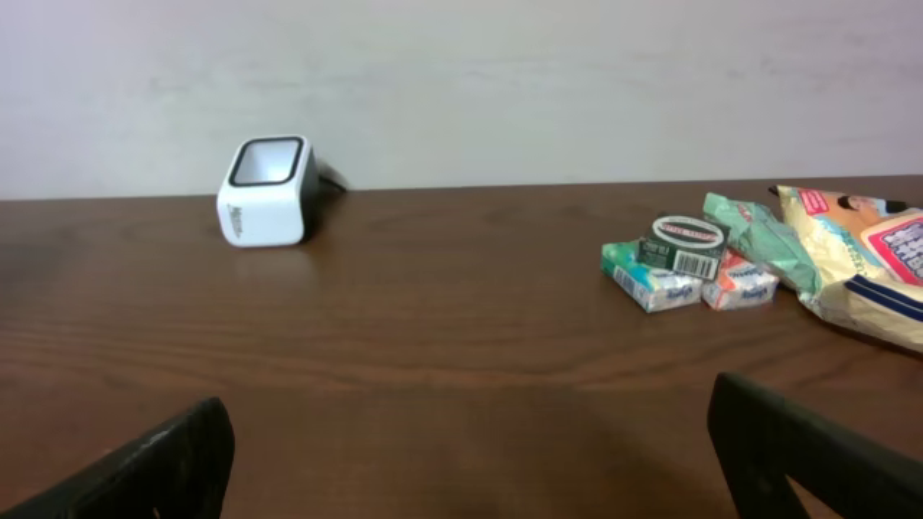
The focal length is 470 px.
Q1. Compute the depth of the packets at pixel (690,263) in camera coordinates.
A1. about 37.1 cm

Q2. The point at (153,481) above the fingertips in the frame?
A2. no

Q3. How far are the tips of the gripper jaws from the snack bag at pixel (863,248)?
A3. about 43.5 cm

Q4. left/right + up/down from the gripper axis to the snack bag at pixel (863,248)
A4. right: 32.7 cm, down: 7.8 cm

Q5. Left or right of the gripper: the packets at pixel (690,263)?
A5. right

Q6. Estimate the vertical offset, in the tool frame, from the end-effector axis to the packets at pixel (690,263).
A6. down: 8.7 cm

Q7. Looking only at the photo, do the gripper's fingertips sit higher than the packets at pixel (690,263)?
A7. no

